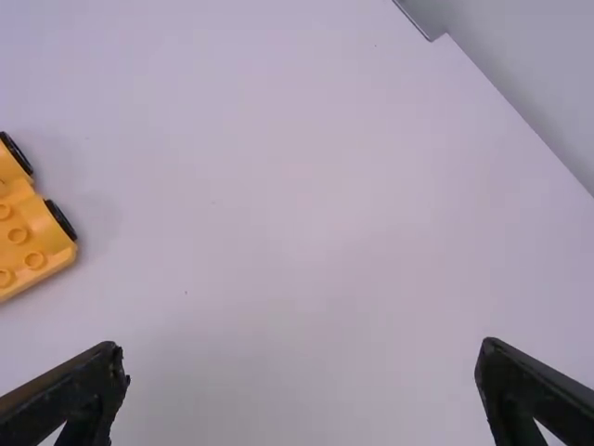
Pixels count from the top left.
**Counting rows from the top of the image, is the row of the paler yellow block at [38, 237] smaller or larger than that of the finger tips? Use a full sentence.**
The row number is smaller for the paler yellow block at [38, 237].

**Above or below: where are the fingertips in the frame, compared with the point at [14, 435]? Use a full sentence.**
The fingertips appear above the point at [14, 435] in the frame.

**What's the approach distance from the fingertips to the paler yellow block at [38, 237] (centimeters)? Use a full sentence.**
Looking down the gripper's axis, the fingertips are behind the paler yellow block at [38, 237] by 9.5 cm.

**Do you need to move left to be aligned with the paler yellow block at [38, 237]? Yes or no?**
yes

